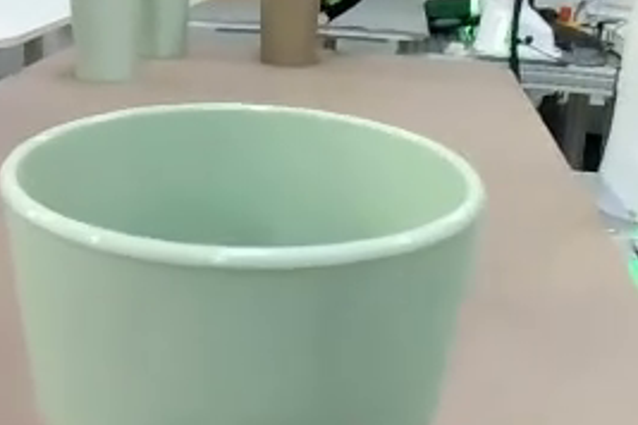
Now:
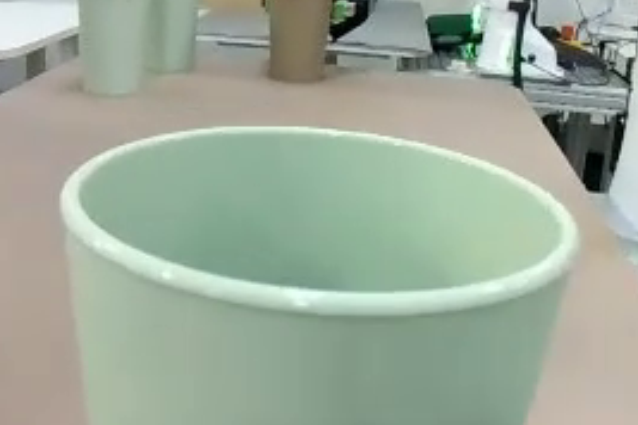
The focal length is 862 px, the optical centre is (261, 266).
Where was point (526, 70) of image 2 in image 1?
[523, 51]
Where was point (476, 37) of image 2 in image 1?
[474, 19]
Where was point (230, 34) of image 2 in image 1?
[227, 20]
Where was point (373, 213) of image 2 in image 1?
[301, 180]
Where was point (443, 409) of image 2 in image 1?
[328, 349]
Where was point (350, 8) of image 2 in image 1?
out of view
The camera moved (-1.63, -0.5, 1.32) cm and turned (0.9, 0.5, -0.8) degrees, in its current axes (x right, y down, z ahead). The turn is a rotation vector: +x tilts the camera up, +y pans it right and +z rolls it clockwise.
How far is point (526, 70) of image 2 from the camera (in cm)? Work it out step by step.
In image 1: (523, 51)
Lens distortion: too large to triangulate
Depth by eye ≈ 207.4 cm
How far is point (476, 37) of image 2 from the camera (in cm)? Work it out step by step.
In image 1: (474, 19)
Lens distortion: too large to triangulate
Depth by eye ≈ 245.5 cm
